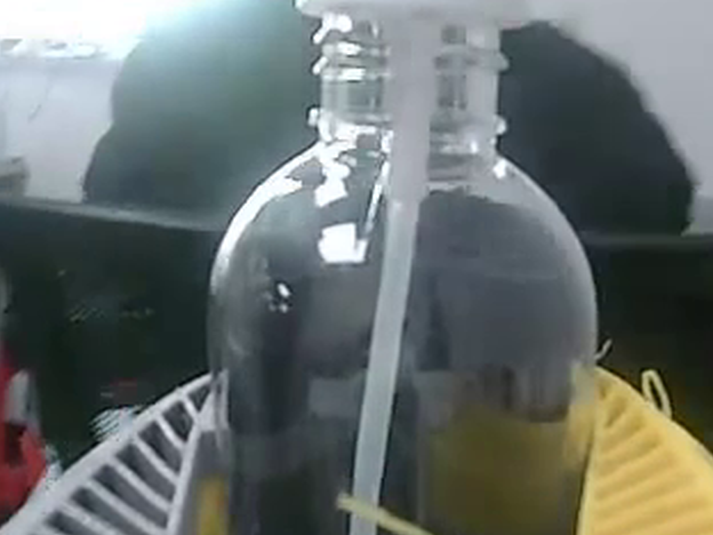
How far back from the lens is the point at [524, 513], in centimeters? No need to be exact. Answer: 11 centimeters
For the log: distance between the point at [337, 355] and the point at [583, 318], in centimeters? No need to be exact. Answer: 3 centimeters
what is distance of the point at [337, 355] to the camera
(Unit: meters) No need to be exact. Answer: 0.11 meters
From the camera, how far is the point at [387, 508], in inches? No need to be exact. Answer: 4 inches
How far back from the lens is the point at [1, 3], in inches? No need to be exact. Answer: 94 inches
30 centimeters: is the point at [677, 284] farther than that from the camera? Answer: yes
